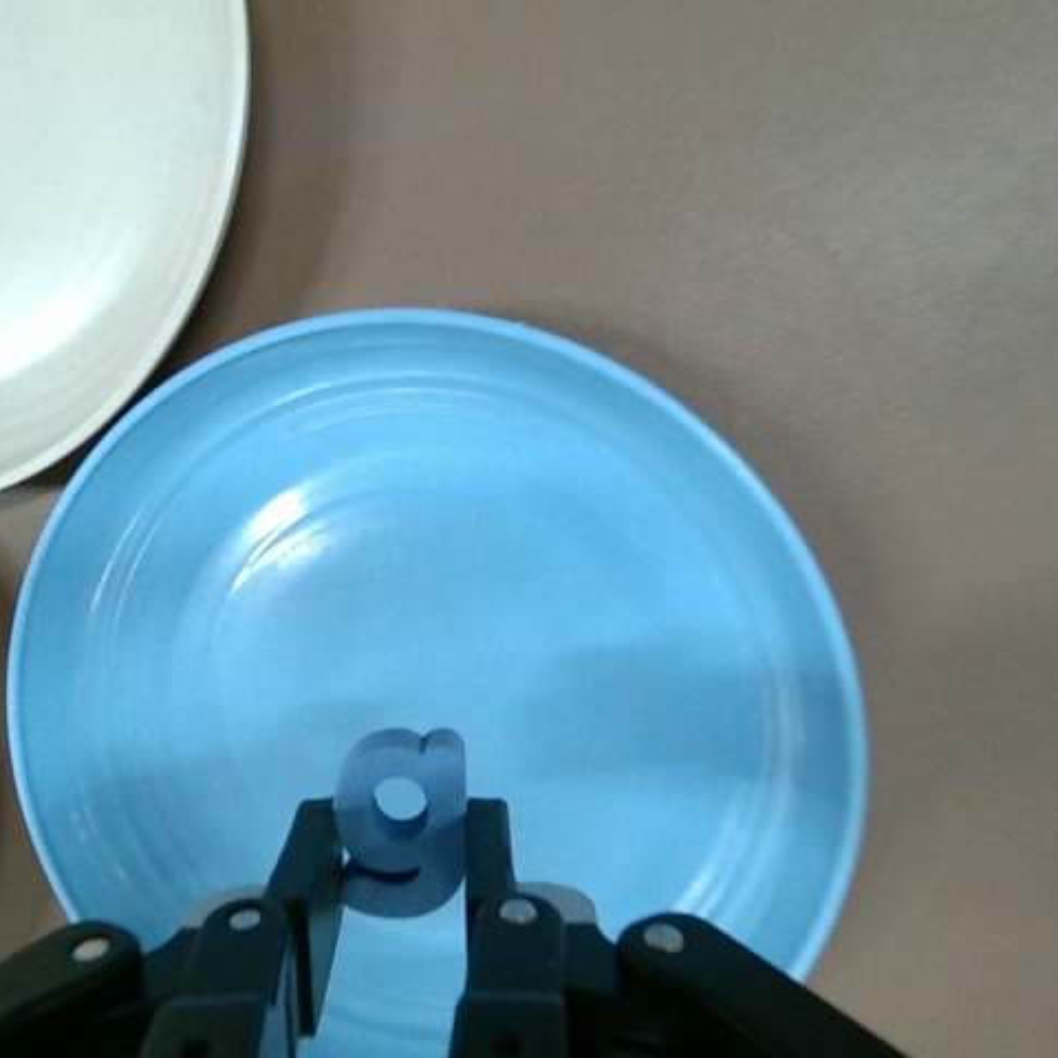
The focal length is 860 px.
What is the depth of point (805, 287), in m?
0.19
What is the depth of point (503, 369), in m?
0.18
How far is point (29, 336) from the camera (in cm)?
22.2
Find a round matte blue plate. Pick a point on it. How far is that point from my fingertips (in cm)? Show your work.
Where the fingertips would meet: at (402, 842), depth ≈ 16.4 cm
Round matte blue plate: at (417, 519), depth ≈ 20.7 cm
Ahead = object depth − fingertip depth = 20.7 − 16.4 = 4.3 cm
Right of the fingertips ≈ 0.1 cm
Down from the fingertips ≈ -6.3 cm
Total distance = √(ahead² + right² + down²) = √(4.3² + 0.1² + (-6.3)²) = 7.6 cm
